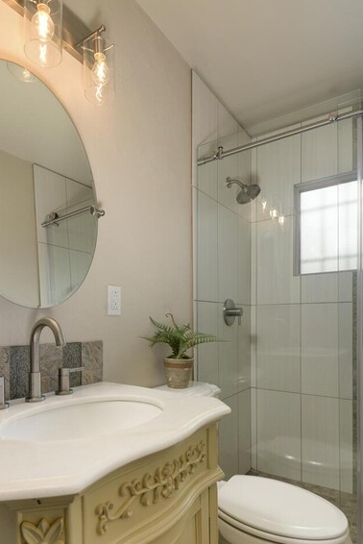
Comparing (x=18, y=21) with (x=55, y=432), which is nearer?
(x=55, y=432)

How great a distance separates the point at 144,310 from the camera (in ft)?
4.81

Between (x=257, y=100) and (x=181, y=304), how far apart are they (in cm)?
125

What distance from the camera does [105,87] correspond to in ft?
4.37

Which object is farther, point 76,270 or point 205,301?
point 205,301

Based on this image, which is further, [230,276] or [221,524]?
[230,276]

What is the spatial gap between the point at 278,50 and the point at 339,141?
1.64 feet

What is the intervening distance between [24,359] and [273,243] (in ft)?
4.57

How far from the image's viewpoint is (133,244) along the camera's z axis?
1.45 metres

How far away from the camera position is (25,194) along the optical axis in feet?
3.47

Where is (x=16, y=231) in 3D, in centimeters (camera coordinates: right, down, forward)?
(-45, -10, 101)

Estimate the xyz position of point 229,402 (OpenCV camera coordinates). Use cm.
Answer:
(24, 68, 184)

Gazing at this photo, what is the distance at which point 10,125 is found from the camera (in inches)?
41.3

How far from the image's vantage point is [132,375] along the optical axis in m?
1.36

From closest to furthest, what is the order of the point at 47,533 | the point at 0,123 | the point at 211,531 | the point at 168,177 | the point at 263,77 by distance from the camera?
the point at 47,533, the point at 211,531, the point at 0,123, the point at 168,177, the point at 263,77

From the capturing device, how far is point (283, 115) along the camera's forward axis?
219 cm

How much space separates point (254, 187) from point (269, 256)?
37cm

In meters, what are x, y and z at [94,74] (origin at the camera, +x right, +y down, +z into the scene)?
(-0.29, -0.62, 1.30)

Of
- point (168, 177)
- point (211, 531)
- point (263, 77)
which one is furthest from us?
point (263, 77)

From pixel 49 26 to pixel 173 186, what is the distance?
30.2 inches

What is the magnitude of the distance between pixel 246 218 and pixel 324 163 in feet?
1.43

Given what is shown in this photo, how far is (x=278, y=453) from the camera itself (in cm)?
177

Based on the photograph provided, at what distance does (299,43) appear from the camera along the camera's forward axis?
1.84 meters
